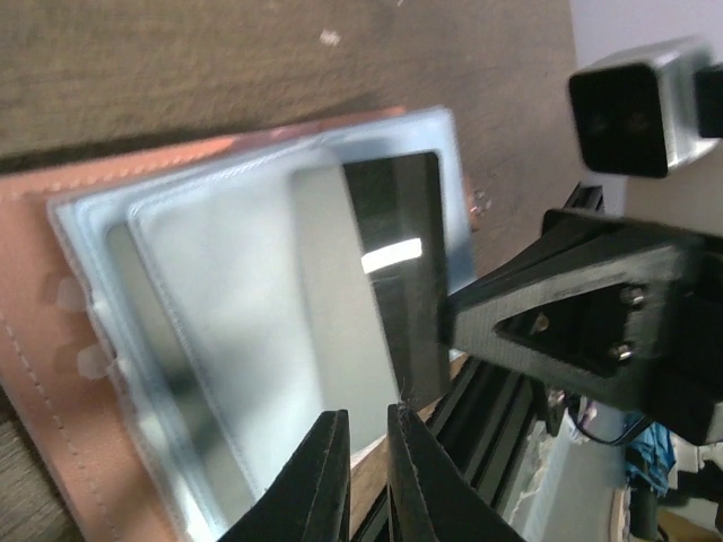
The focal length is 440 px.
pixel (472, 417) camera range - 241 millimeters.
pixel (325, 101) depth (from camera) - 148 millimeters.
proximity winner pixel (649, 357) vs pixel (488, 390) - Pixel (649, 357).
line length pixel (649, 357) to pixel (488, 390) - 113 millimeters.
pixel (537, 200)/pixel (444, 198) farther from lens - Pixel (537, 200).
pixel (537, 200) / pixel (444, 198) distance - 229 millimeters.
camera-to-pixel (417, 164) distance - 137 millimeters.
